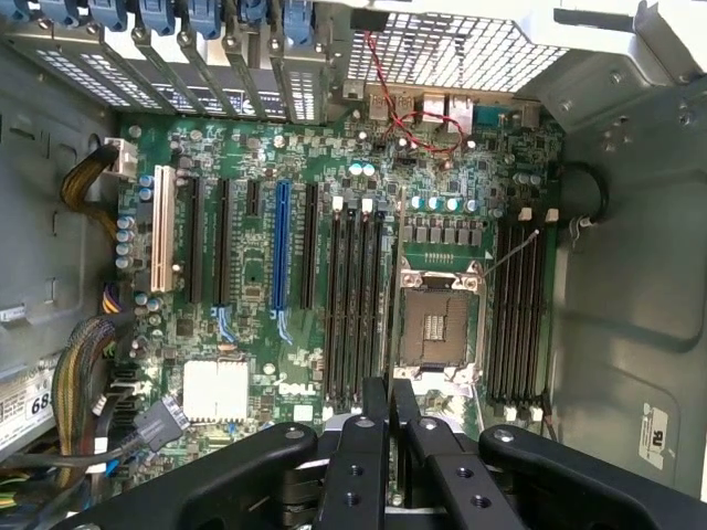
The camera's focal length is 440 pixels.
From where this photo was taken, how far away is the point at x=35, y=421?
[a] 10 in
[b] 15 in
[a] 10 in
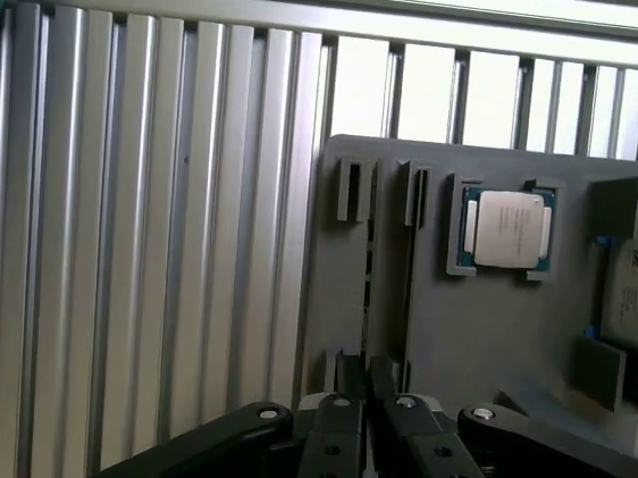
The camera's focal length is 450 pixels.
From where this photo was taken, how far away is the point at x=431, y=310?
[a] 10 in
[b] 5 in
[a] 10 in
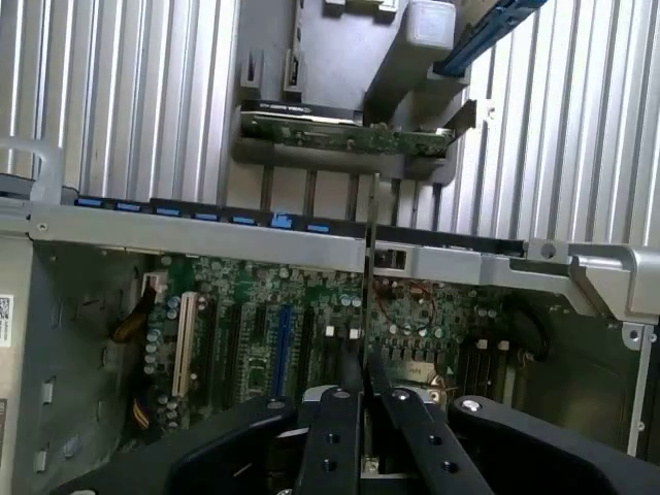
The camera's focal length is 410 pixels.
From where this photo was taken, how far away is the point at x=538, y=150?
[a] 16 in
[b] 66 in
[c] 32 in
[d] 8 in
[a] 16 in
